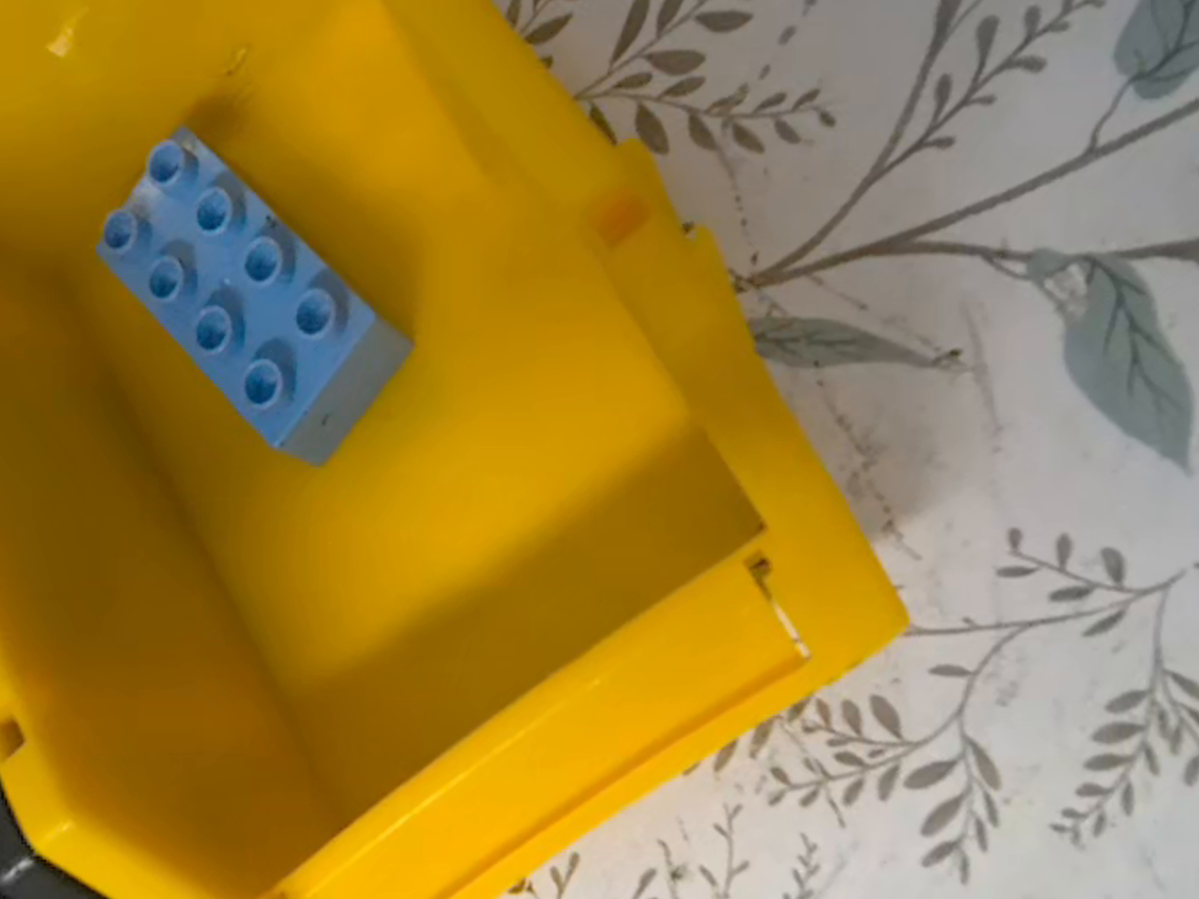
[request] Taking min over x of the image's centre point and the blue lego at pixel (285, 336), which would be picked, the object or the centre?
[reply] the object
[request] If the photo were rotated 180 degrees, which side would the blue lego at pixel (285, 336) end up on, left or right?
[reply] right
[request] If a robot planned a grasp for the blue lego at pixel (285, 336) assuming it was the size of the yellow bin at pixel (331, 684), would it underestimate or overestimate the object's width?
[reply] overestimate
